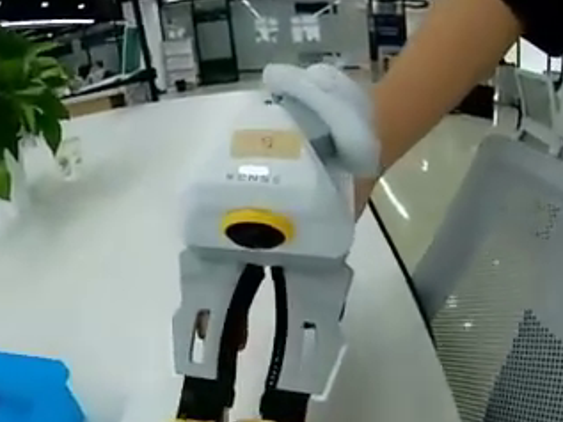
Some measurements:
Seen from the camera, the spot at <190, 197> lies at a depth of 13.2 cm.
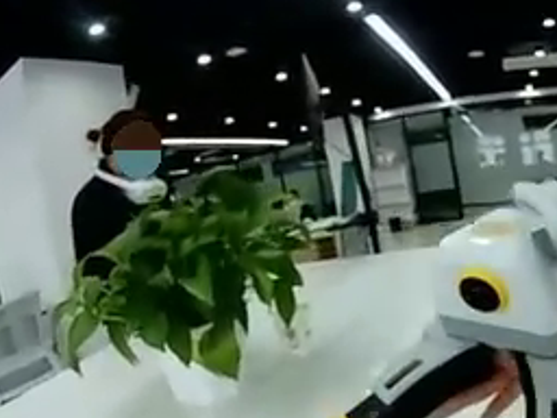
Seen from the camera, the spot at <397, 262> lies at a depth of 151.9 cm.
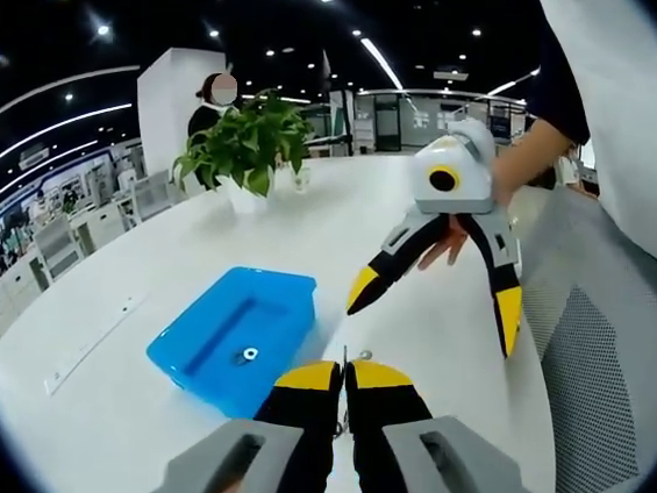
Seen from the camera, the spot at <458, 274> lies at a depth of 32.4 cm.
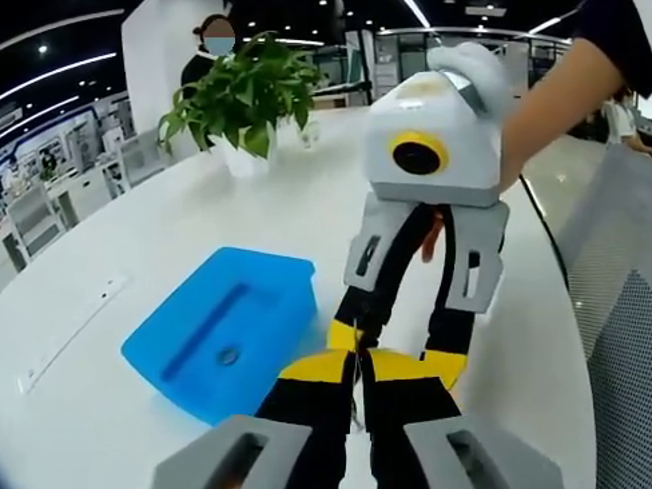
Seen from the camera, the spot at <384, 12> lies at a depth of 405.3 cm.
